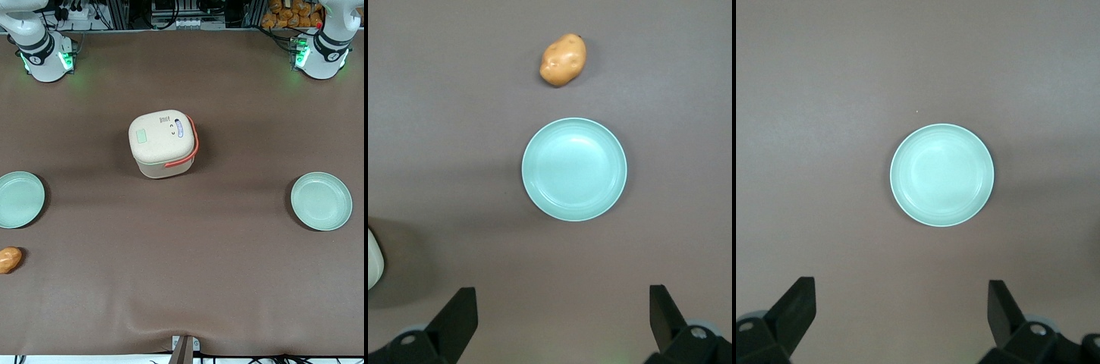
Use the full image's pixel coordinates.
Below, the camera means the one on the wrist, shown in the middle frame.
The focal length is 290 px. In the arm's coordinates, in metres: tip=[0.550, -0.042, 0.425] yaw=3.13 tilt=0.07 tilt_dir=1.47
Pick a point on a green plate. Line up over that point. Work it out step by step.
Green plate: at (574, 169)
Where the gripper would land: (581, 167)
Offset right in the image ≈ -0.014 m
Offset up in the image ≈ -0.005 m
Image right, in the arm's axes = (cos(yaw), sin(yaw)) = (cos(3.13), sin(3.13)) = (-1.000, 0.012)
Image up, in the arm's axes = (-sin(yaw), cos(yaw)) = (-0.012, -1.000)
Move = offset right × image right + offset up × image up = -0.014 × (-1.000, 0.012) + (-0.005) × (-0.012, -1.000) = (0.014, 0.005) m
Target = tip + move = (0.550, -0.042) + (0.014, 0.005) = (0.564, -0.037) m
Length of the move = √(0.014² + 0.005²) = 0.015 m
Already lined up (within 0.02 m)? 0.015 < 0.02, so yes
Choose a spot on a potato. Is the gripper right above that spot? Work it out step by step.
Potato: at (563, 60)
Where the gripper would land: (581, 167)
Offset right in the image ≈ -0.026 m
Offset up in the image ≈ 0.189 m
Image right, in the arm's axes = (cos(yaw), sin(yaw)) = (cos(3.13), sin(3.13)) = (-1.000, 0.012)
Image up, in the arm's axes = (-sin(yaw), cos(yaw)) = (-0.012, -1.000)
Move = offset right × image right + offset up × image up = -0.026 × (-1.000, 0.012) + 0.189 × (-0.012, -1.000) = (0.024, -0.189) m
Target = tip + move = (0.550, -0.042) + (0.024, -0.189) = (0.574, -0.231) m
Length of the move = √(0.024² + (-0.189)²) = 0.191 m
Lined up (within 0.02 m)? 0.191 ≥ 0.02, so no
